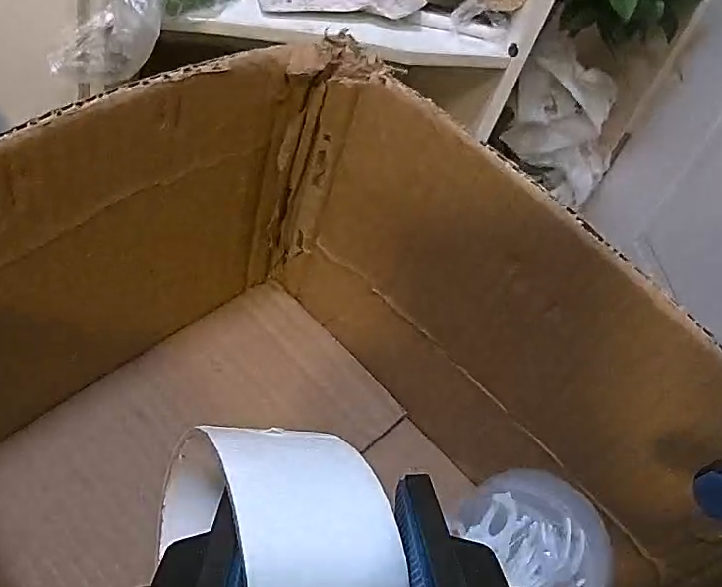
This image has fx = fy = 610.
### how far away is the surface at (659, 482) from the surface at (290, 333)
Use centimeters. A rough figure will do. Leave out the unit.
19

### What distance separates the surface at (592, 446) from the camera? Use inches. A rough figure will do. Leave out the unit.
9

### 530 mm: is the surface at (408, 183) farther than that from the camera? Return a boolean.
false

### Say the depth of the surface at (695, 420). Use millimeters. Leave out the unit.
190

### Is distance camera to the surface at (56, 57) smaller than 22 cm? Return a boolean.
false

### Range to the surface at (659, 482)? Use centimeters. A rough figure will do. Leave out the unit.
21

